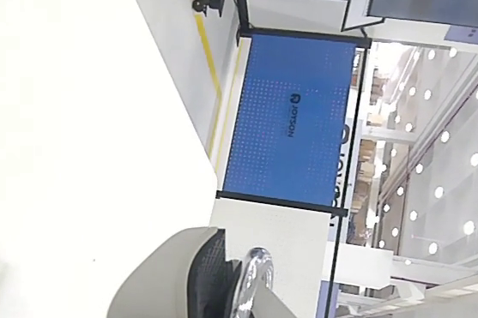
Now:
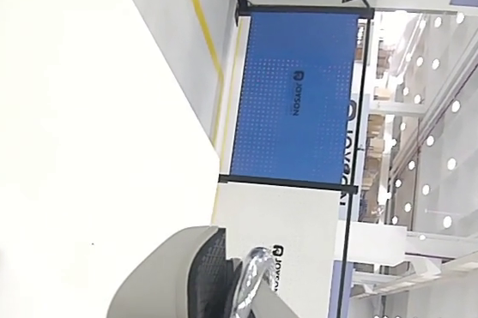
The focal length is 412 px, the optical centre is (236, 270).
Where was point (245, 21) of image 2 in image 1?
[245, 42]
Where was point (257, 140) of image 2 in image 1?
[251, 158]
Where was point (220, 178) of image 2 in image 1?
[217, 194]
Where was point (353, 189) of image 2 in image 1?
[343, 211]
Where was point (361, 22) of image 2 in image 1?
[358, 51]
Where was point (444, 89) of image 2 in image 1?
[434, 119]
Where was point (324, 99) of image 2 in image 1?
[319, 123]
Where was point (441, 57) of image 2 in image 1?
[433, 88]
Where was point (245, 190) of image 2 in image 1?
[238, 207]
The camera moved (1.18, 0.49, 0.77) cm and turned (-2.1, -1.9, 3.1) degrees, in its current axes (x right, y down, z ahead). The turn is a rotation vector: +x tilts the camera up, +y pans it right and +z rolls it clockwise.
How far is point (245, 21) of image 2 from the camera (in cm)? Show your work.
Match in image 1: (245, 42)
Lens distortion: too large to triangulate
Depth: about 345.4 cm
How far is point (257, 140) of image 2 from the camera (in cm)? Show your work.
Match in image 1: (251, 158)
Lens distortion: small
Without the rotation = (251, 158) rotated by (2.1, 1.9, -3.1) degrees = (258, 140)
Disparity in x = 258 - 257 = 1 px, too small to triangulate
Depth: about 340.9 cm
